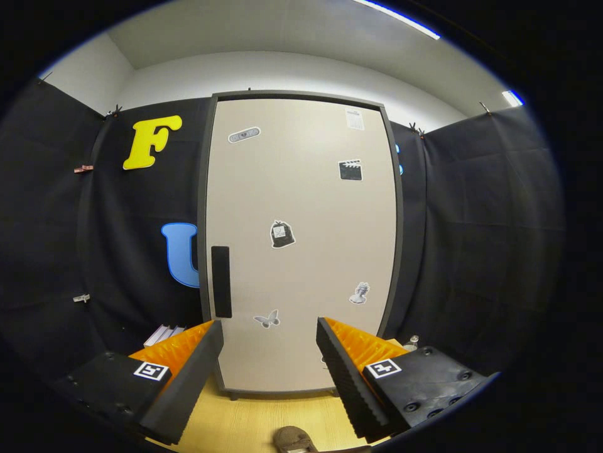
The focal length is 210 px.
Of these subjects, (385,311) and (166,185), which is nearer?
(385,311)

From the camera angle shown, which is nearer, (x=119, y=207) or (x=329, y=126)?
(x=329, y=126)

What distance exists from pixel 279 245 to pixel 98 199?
2.982 feet

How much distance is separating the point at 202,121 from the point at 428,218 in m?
1.234

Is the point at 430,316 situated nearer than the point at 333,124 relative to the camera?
No

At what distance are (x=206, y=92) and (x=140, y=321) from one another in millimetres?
1337

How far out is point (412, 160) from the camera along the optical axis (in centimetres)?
97.7

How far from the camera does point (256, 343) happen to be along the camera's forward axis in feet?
1.130

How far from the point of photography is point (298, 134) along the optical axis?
1.122 ft

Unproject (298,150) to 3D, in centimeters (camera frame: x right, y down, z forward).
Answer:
(-0.1, -15.5, 34.3)

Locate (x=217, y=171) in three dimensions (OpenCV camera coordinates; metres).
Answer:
(-0.145, -0.113, 0.329)

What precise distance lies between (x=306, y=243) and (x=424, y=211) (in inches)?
36.92

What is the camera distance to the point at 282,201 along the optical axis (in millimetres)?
342

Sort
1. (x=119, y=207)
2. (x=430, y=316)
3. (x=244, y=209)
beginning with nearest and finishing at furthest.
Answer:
(x=244, y=209)
(x=119, y=207)
(x=430, y=316)

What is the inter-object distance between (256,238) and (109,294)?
885 millimetres

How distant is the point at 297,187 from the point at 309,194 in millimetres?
25

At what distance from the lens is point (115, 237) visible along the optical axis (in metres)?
0.618

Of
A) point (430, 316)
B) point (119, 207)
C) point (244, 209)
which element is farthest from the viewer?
point (430, 316)

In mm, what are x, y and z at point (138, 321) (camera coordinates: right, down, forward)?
(-751, 520, 641)

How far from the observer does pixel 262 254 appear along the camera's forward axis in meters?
0.340

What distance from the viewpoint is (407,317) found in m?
0.980

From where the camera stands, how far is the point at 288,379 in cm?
36.0

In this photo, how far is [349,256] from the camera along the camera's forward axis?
0.357 m
